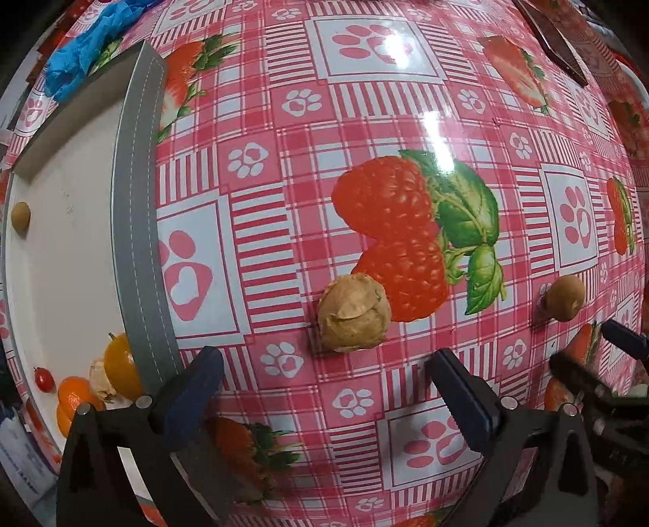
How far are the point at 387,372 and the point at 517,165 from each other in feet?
0.46

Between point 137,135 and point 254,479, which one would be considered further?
point 254,479

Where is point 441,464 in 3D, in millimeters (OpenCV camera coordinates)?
(74, 123, 116)

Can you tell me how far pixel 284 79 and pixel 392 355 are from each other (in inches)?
5.98

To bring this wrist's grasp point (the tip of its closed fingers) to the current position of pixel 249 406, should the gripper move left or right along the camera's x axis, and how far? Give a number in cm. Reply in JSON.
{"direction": "left", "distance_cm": 4.0}

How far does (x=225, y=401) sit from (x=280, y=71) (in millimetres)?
180

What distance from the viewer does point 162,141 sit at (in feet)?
0.34

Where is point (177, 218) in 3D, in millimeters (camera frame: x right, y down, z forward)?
(-74, -28, 105)

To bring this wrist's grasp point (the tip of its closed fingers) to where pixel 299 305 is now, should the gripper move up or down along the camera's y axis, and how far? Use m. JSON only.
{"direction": "up", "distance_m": 0.022}

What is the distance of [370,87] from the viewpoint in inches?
4.02

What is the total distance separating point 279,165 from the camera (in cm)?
10.5

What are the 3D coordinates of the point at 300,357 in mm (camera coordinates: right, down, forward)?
(-12, 37, 110)

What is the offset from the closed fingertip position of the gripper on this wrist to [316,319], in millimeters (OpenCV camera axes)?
(-5, -16, -22)

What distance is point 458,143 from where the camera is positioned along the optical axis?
0.342ft

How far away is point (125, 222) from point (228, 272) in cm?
5.4

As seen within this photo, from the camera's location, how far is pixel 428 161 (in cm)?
10.5

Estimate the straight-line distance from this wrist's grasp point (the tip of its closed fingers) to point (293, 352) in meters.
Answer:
0.03

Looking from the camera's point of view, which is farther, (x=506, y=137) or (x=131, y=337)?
(x=506, y=137)

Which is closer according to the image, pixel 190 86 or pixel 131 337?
pixel 131 337

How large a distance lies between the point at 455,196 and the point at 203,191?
0.12 meters

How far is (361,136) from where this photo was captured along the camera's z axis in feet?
0.34

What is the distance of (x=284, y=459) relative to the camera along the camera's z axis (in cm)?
11.4

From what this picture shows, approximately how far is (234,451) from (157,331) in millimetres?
84

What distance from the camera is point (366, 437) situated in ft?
0.37

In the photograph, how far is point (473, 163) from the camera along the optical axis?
105 millimetres
